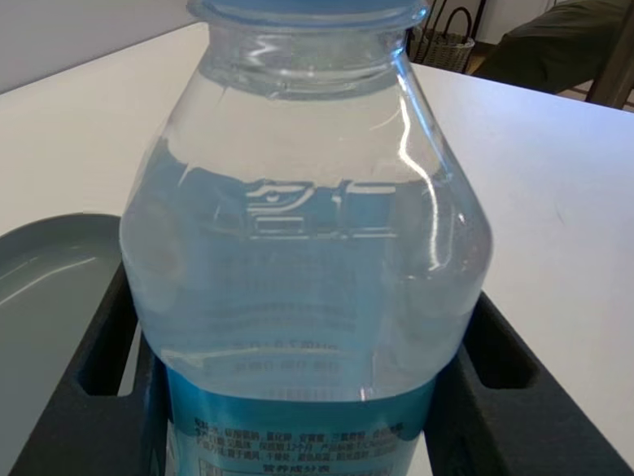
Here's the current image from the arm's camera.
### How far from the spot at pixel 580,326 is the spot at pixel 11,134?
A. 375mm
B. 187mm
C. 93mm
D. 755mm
A. 375mm

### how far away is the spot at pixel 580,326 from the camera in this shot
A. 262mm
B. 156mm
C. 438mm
A. 262mm

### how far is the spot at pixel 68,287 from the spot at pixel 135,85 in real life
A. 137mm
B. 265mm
B. 265mm

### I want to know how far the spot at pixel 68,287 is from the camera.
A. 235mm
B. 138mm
A. 235mm

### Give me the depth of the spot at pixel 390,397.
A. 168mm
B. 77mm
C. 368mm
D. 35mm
B. 77mm

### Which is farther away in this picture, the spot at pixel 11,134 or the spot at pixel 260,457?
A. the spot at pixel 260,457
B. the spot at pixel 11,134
B. the spot at pixel 11,134

